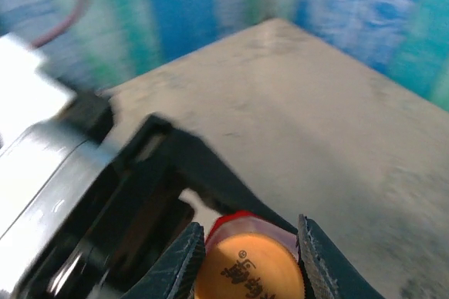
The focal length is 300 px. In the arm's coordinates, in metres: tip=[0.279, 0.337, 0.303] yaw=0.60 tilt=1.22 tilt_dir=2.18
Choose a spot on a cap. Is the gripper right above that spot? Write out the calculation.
Cap: pixel (249, 277)
Where the gripper would land: below the picture
Gap right in the picture ~ 0.000 m
Gap up in the picture ~ -0.018 m (measured parallel to the ground, though from here the point appears above the landing spot)
Picture right, in the arm's axes = (cos(yaw), sin(yaw)) = (cos(0.60), sin(0.60)) = (0.825, 0.565)
Picture up, in the arm's axes = (-sin(yaw), cos(yaw)) = (-0.565, 0.825)
Move = gap right * picture right + gap up * picture up = 0.000 * (0.825, 0.565) + (-0.018) * (-0.565, 0.825) = (0.010, -0.015) m
Goal = tip + move = (0.279, 0.337) + (0.010, -0.015) = (0.289, 0.322) m
Distance to move = sqrt(0.010**2 + (-0.015)**2) = 0.018 m
Lined up (within 0.02 m)? 0.018 < 0.02, so yes
